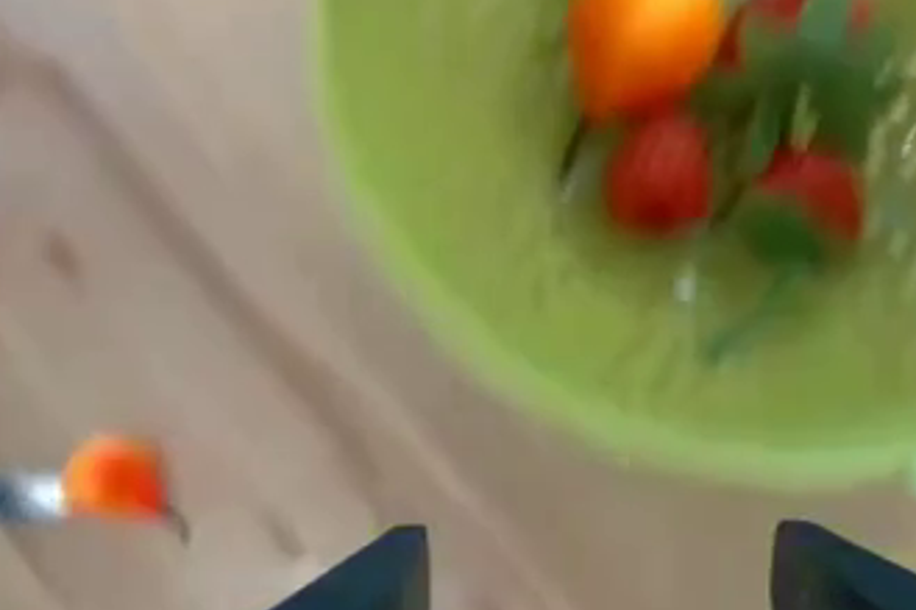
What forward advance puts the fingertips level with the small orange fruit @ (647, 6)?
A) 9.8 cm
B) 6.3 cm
A)

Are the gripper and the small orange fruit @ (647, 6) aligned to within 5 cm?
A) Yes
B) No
B)

